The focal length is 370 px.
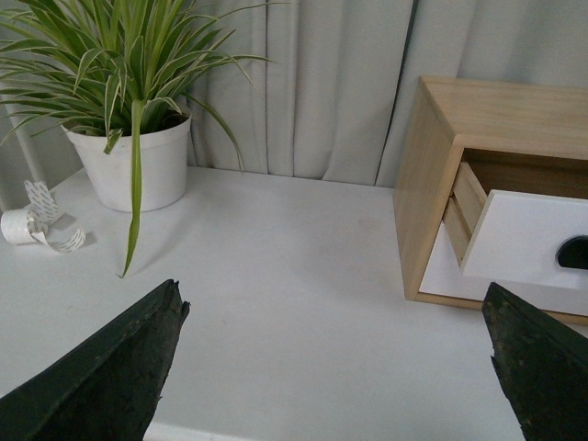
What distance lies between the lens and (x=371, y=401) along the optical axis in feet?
1.09

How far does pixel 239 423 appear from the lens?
31.1 centimetres

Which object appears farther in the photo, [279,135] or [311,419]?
[279,135]

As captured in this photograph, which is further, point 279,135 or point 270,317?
point 279,135

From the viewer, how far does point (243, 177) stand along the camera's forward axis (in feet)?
2.26

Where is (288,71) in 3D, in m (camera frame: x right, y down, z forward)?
(-0.009, -0.241, 0.571)

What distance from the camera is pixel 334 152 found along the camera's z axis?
2.124ft

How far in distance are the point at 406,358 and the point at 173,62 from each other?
42.5 centimetres

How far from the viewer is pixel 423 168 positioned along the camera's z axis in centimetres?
43.6

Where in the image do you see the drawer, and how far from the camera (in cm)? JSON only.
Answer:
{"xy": [519, 239], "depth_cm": 27.6}

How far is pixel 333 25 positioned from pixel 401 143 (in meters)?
0.22

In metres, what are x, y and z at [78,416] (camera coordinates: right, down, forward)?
(-0.036, 0.032, 0.061)

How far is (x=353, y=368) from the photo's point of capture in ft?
1.18

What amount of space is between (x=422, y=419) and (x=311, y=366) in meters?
0.11

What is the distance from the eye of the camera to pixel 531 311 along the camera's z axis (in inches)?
3.25

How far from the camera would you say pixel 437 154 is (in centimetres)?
37.5

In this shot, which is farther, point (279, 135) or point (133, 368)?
point (279, 135)

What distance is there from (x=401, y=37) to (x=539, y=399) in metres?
0.55
